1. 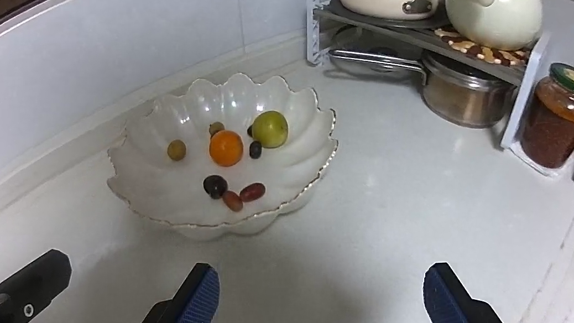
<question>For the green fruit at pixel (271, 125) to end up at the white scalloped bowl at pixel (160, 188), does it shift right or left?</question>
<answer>left</answer>
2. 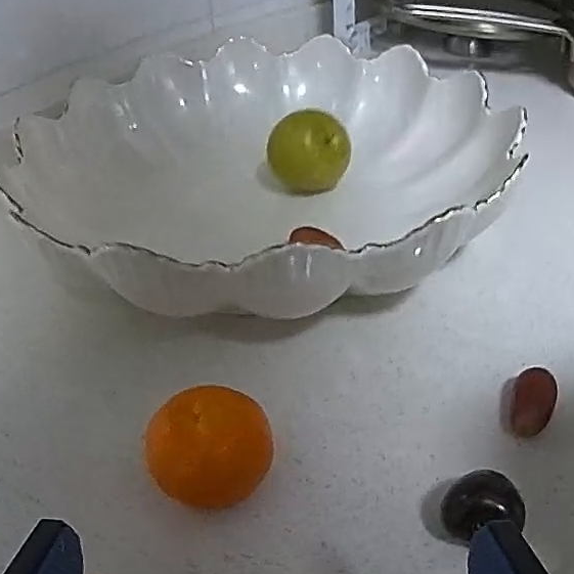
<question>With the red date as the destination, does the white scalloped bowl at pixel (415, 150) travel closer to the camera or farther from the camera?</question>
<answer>closer</answer>
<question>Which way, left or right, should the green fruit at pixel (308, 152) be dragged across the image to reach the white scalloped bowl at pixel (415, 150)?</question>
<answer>right</answer>
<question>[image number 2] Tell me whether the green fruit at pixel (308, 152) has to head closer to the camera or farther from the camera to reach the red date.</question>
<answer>closer</answer>
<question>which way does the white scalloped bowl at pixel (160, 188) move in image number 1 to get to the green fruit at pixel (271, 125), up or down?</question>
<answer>up</answer>
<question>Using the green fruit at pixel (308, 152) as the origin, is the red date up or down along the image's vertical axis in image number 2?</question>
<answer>down</answer>
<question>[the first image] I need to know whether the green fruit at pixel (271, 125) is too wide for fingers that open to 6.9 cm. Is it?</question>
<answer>no</answer>
